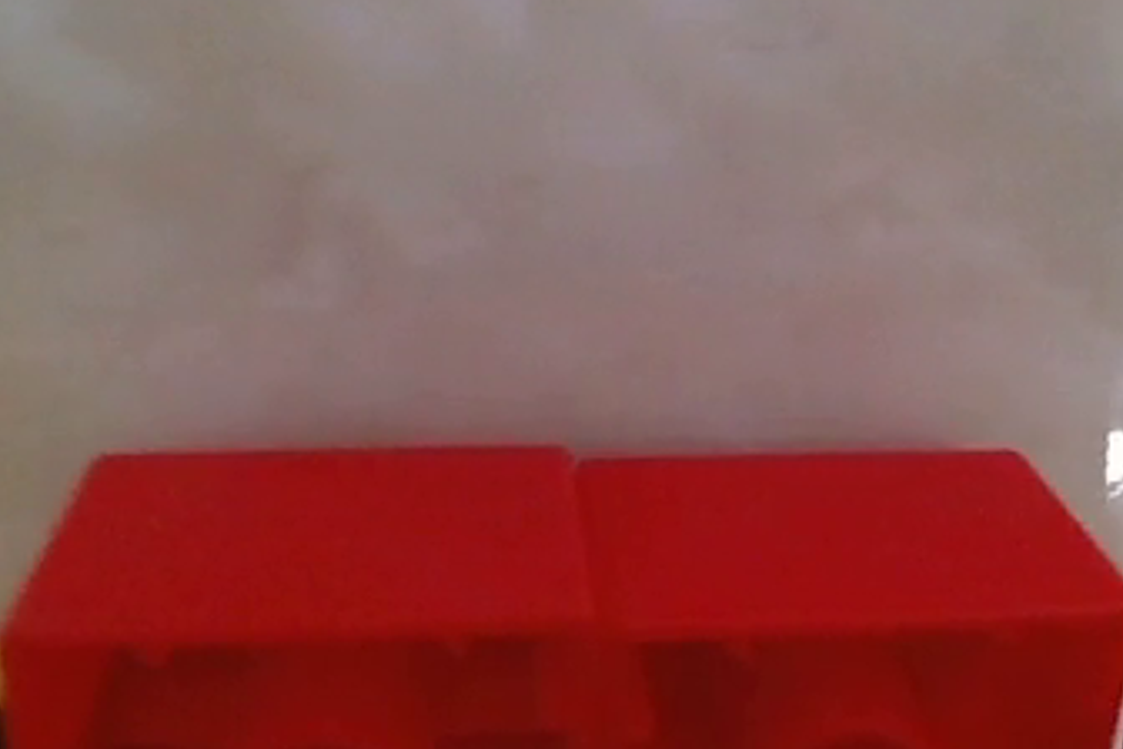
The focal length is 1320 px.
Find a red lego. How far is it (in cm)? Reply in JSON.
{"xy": [452, 730], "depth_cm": 7.4}
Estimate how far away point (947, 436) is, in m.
0.097
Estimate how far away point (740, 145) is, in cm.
8.8
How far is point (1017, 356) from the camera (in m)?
0.095
